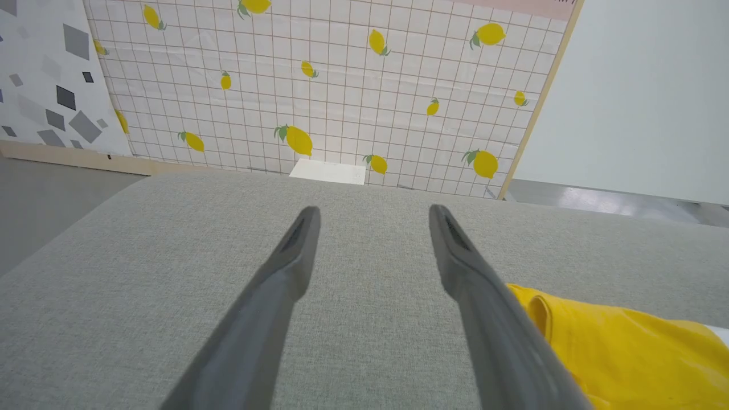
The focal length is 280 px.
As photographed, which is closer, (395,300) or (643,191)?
(395,300)

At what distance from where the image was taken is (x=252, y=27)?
70.9cm

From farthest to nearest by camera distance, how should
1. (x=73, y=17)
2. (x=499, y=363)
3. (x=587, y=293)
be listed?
(x=73, y=17), (x=587, y=293), (x=499, y=363)

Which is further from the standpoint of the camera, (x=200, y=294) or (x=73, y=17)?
(x=73, y=17)

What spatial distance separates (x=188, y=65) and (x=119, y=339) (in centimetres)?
81.9

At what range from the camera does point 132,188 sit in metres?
0.351

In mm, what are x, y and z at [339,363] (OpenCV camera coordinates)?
(-15, 109, 177)

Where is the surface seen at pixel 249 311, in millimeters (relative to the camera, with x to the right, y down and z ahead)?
(-27, 28, 66)

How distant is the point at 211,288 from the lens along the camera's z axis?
0.217 meters

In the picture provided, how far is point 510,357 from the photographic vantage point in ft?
0.197

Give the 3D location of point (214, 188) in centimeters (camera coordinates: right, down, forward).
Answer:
(-18.9, -0.8, 35.2)

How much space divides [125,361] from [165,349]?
23 millimetres

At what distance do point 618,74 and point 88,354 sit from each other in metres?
1.322

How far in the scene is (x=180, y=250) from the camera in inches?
9.94

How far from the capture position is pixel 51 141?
93.8cm

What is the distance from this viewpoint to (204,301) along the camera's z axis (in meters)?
0.207

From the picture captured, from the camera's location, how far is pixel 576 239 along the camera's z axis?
1.050 ft

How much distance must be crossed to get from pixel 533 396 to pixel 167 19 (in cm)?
98.6

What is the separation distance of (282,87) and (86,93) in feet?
2.071

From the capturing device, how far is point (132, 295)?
20.7 centimetres

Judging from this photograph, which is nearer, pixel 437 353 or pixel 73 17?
pixel 437 353

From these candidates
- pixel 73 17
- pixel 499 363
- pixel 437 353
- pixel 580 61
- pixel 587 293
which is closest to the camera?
pixel 499 363

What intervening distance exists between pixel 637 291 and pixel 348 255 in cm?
28.0
